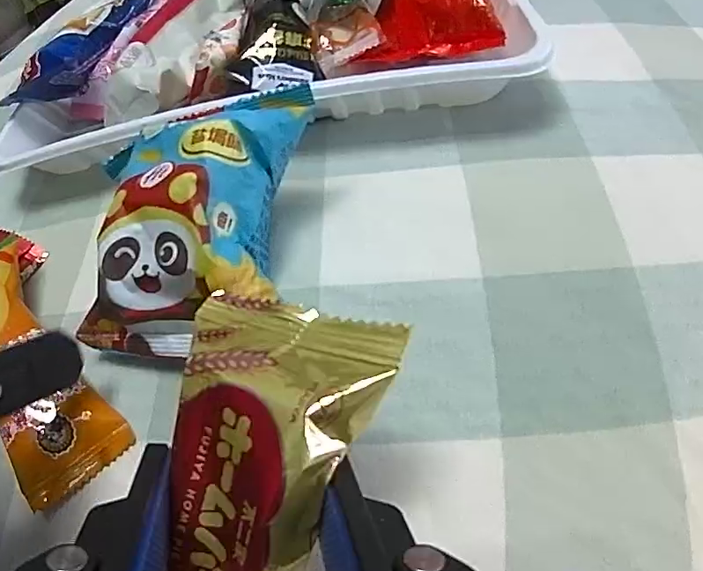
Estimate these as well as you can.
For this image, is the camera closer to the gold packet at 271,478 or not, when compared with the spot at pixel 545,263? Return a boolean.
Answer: True
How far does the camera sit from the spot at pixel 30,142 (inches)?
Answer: 9.8 inches or so.
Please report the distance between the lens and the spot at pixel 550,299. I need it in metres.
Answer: Looks like 0.161 metres.
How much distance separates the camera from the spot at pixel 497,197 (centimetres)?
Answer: Around 18.9 centimetres.
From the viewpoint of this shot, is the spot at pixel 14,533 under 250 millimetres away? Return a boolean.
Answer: True
